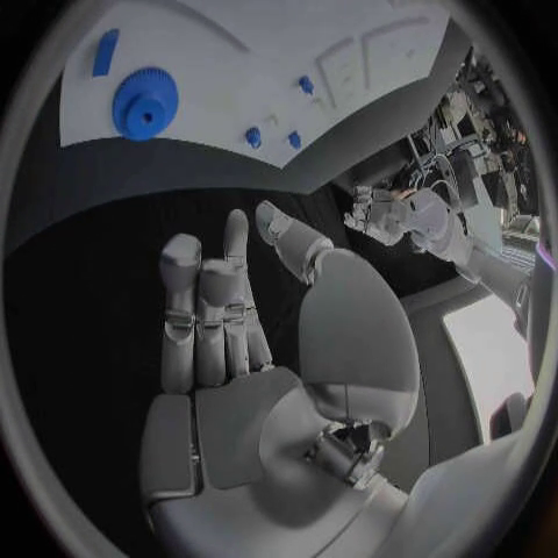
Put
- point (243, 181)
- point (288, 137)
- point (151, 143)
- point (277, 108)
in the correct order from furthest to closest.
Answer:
point (243, 181), point (288, 137), point (277, 108), point (151, 143)

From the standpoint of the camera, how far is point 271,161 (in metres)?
0.32

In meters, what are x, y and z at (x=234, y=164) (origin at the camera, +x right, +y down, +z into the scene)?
(-0.077, -0.176, 0.267)

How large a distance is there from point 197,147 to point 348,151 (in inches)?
19.49

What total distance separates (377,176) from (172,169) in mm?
1646

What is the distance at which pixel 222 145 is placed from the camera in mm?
200

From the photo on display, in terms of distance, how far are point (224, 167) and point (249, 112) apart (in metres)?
0.12

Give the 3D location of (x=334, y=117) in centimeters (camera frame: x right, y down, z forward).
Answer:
(12.0, -25.6, 23.7)

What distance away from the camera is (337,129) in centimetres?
29.1

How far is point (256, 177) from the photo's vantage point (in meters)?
0.36

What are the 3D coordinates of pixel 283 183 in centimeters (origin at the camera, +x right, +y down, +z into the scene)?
(3.0, -25.4, 48.6)

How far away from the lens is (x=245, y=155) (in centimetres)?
25.5

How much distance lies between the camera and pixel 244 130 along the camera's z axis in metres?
0.19

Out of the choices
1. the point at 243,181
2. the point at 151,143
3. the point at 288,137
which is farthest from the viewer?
the point at 243,181

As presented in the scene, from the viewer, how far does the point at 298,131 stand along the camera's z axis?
250mm

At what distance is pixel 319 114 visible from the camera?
21.7 cm

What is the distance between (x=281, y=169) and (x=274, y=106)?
220mm

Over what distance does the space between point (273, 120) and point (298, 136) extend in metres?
0.07

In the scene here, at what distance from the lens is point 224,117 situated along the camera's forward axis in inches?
6.06

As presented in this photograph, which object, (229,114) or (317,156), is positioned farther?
(317,156)

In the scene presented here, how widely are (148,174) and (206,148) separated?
0.09m

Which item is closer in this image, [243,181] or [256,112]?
[256,112]

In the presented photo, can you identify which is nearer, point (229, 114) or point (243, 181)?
point (229, 114)
